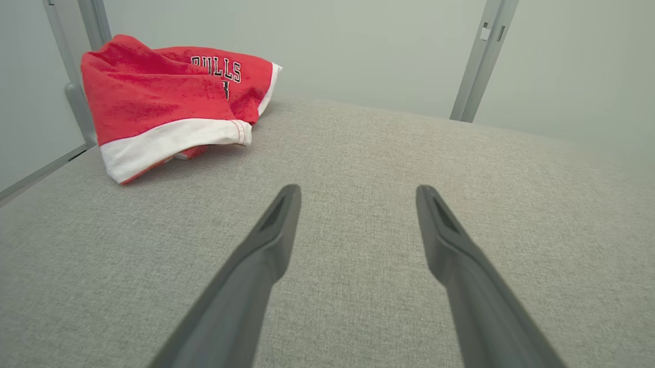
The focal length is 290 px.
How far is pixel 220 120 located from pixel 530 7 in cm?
74.2

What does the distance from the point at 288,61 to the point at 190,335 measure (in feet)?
2.64

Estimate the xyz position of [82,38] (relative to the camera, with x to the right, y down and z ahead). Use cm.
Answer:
(-66.6, -39.6, 78.8)

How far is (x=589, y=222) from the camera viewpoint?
265 millimetres

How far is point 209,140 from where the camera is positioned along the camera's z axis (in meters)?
0.28

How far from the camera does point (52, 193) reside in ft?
0.89

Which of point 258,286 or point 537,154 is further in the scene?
point 537,154

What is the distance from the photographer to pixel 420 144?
36.8cm

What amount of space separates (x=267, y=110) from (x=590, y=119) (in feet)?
2.81

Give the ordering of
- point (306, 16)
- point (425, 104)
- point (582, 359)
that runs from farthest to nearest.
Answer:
point (425, 104), point (306, 16), point (582, 359)

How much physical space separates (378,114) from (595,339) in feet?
1.20

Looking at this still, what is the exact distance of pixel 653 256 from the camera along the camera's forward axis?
0.23 metres

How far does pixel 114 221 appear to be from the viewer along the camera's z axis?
0.24 metres

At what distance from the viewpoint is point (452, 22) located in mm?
653

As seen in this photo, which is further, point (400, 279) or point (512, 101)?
point (512, 101)

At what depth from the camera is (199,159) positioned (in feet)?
1.02

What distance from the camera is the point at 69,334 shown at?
6.94 inches

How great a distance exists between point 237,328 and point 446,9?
2.575 ft

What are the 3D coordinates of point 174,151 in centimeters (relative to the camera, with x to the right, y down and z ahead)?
(-14.0, -3.0, 27.2)

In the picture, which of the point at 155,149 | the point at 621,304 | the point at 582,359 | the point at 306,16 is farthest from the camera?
the point at 306,16

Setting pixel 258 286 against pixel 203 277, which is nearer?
pixel 258 286

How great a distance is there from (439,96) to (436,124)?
1.185 ft

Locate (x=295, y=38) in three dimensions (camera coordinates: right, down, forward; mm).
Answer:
(-82, -374, 738)
